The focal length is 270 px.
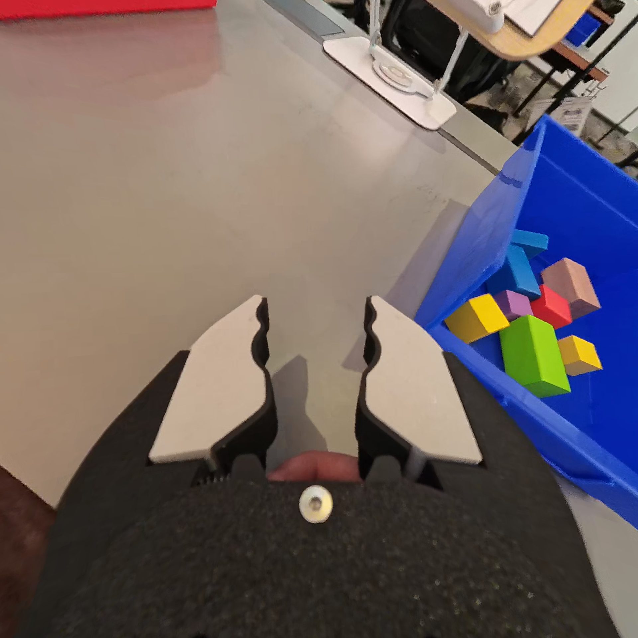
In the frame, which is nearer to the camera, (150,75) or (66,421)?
(66,421)

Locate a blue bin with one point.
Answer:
[483,248]

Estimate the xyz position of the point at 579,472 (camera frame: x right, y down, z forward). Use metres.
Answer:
(0.163, 0.096, 0.168)

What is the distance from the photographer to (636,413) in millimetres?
219

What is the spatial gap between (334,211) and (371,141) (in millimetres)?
160

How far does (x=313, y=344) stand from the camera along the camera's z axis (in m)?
0.190

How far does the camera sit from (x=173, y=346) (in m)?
0.159

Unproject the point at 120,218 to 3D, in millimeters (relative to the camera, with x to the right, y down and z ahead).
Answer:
(-137, -69, 184)

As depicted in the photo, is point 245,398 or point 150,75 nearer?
point 245,398

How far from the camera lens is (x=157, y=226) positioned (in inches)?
7.53

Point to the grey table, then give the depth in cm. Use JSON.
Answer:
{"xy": [172, 207], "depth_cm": 20.3}

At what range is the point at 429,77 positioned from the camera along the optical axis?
132.9 centimetres

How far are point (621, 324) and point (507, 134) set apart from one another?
134.10 inches

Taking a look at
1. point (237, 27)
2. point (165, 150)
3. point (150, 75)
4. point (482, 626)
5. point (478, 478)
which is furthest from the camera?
point (237, 27)

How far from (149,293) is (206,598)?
0.168 m

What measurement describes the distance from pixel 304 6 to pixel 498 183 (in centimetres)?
52.7

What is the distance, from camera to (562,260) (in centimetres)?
30.6

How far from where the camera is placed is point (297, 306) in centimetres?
20.0

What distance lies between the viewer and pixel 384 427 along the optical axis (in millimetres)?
67
